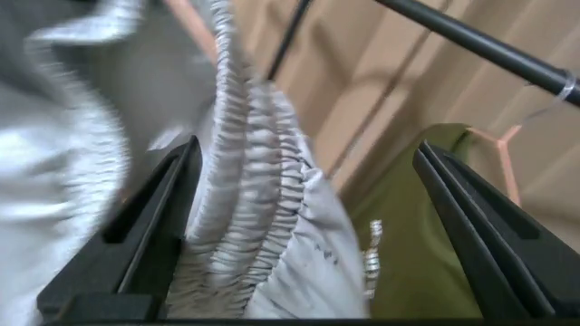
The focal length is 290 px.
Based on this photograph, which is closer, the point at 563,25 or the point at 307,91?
the point at 563,25

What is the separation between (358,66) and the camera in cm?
58.4

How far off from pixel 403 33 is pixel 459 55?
98mm

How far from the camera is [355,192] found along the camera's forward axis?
2.257 feet

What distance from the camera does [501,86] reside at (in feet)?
1.515

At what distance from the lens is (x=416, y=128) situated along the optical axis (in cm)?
57.5

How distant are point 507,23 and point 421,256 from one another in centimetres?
37.8

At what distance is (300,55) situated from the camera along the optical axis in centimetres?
65.7

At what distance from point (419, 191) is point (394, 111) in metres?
0.190

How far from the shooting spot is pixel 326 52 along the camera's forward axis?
24.78 inches

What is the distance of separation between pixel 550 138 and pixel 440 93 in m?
0.173

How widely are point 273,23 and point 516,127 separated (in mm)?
542

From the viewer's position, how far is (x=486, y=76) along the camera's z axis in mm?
472

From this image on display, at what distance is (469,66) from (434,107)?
86mm

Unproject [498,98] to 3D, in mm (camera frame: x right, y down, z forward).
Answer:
(337, -109, 467)

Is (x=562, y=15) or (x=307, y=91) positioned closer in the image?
(x=562, y=15)

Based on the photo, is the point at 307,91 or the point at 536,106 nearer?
the point at 536,106

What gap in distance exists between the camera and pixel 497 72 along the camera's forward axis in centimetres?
46.3

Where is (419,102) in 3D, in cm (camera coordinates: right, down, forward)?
(24.6, -11.9, 55.1)

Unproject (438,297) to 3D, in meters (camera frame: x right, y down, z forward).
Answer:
(0.161, 0.142, 0.315)

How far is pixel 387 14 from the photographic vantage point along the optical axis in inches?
20.71
